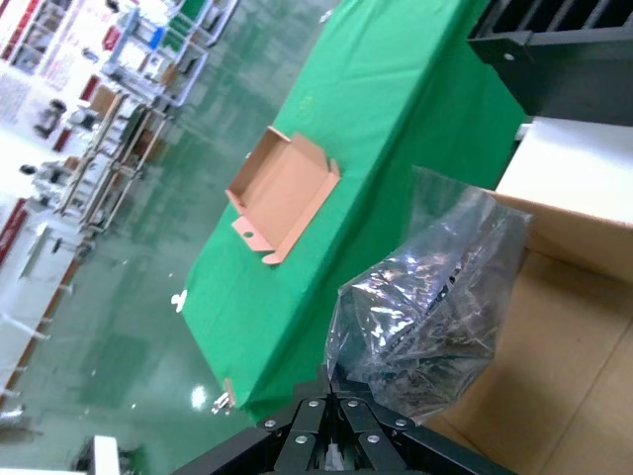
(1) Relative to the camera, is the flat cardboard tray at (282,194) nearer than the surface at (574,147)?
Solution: no
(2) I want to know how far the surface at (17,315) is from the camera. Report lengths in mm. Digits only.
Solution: 7076
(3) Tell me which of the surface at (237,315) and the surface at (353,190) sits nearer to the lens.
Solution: surface at (353,190)
